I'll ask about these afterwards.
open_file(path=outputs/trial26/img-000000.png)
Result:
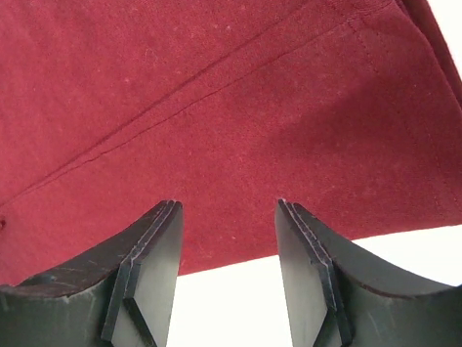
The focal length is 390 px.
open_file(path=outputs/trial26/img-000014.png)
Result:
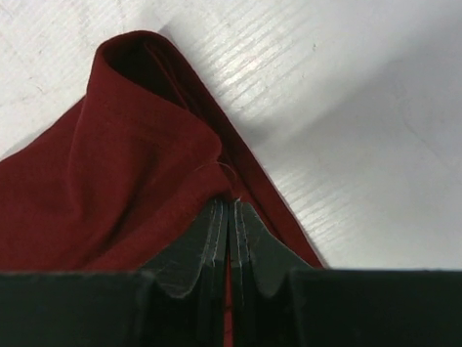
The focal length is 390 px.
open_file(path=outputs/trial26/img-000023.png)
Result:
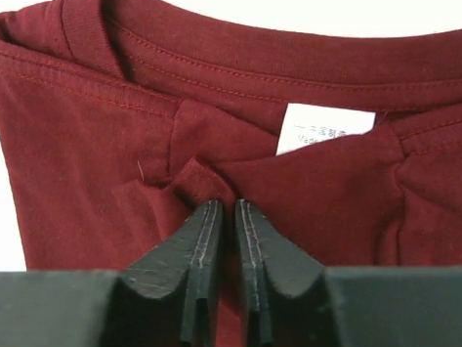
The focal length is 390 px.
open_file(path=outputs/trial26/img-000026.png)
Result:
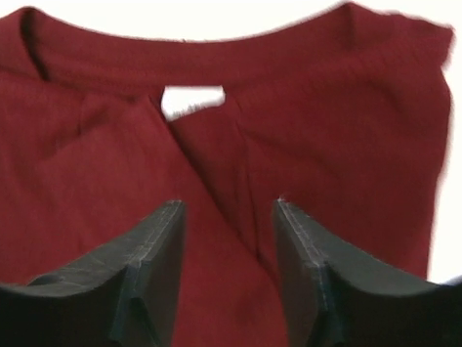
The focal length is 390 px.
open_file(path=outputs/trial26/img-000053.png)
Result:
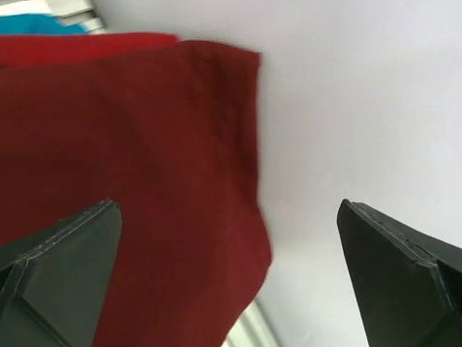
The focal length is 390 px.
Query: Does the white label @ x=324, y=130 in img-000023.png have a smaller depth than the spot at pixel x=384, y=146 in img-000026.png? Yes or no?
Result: Yes.
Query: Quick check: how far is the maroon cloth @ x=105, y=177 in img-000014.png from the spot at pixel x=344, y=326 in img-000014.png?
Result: Around 17.9 cm.
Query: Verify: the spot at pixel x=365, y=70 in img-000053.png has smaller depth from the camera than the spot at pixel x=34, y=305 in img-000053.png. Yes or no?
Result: No.
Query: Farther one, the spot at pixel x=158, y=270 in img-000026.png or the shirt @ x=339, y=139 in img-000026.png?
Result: The shirt @ x=339, y=139 in img-000026.png.
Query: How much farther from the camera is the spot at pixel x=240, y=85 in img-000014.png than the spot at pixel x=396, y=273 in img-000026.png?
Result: 10.1 cm.
